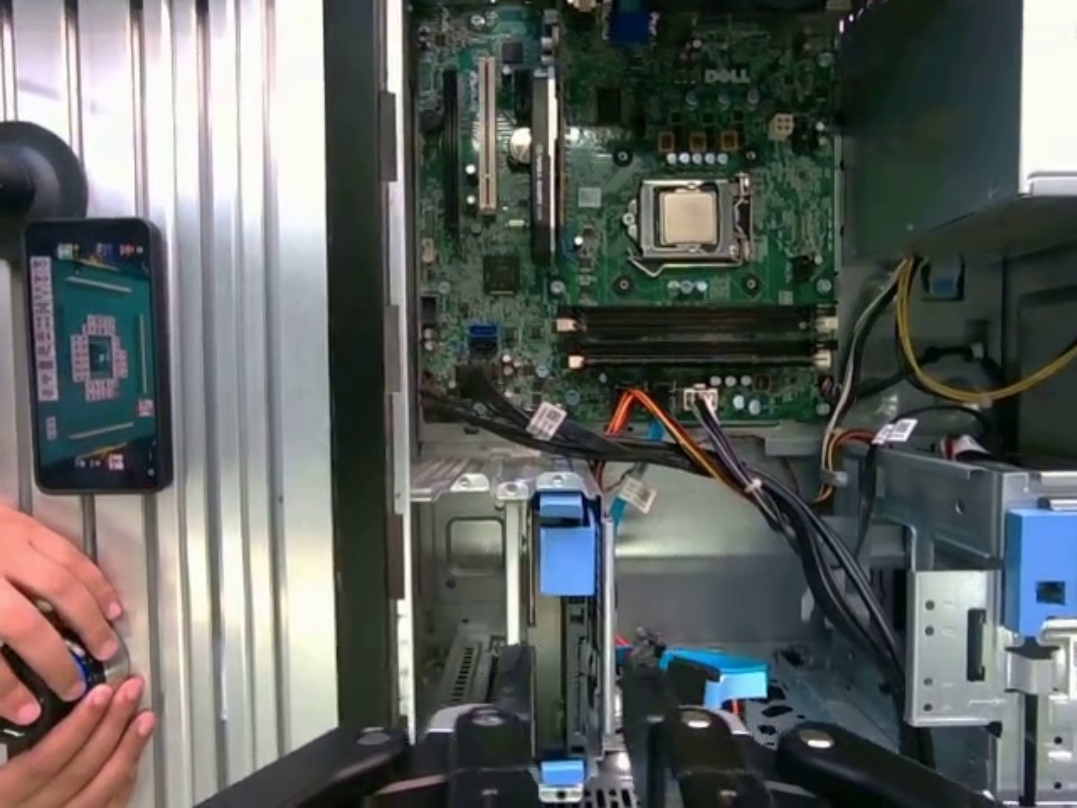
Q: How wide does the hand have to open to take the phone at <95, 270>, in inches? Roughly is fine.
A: Around 3 inches, I'd say.
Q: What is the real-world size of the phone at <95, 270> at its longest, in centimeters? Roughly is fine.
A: 16 centimeters end to end.
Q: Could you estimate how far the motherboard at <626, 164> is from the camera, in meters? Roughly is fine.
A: Maybe 0.39 meters.
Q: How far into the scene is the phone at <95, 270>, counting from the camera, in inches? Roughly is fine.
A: Estimated at 16 inches.
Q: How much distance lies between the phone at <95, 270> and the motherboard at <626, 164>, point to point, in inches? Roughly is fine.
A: It's about 13 inches.
